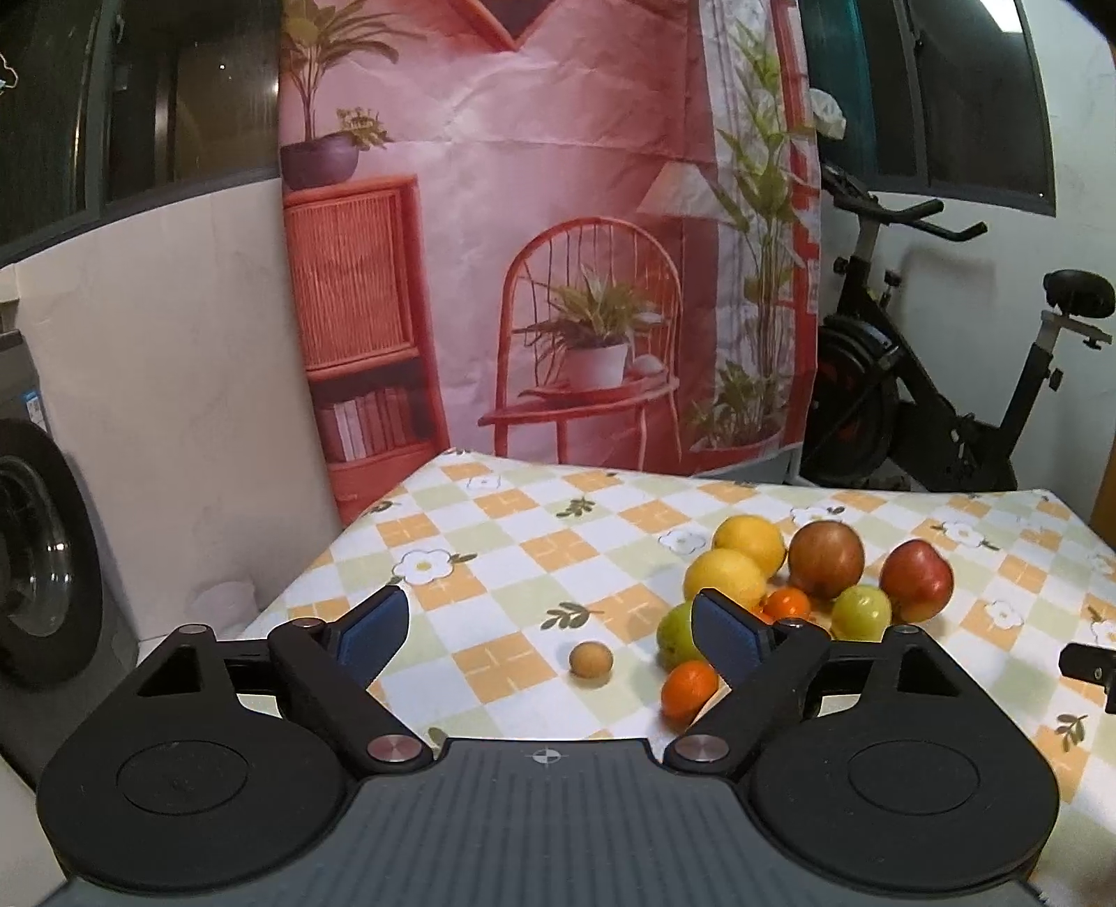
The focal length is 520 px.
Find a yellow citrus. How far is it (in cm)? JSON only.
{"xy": [745, 534], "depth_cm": 39.1}
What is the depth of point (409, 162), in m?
0.70
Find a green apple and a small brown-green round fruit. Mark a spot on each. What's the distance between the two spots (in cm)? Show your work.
Green apple: pixel (862, 609), depth ≈ 31.3 cm
Small brown-green round fruit: pixel (591, 659), depth ≈ 32.4 cm
Difference across the image ≈ 19.7 cm
Depth difference = 32.4 − 31.3 = 1.1 cm
Straight-line distance = √(difference across the image² + depth difference²) = √(19.7² + 1.1²) = 19.7 cm
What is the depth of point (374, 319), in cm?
77.5
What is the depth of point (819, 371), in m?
1.37
